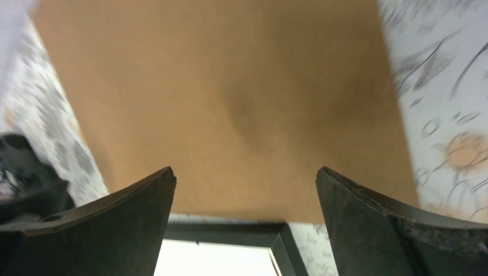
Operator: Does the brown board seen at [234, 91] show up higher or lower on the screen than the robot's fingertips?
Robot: The brown board seen at [234, 91] is higher in the image.
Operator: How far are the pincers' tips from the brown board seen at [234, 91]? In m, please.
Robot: Around 0.071 meters to the brown board seen at [234, 91].
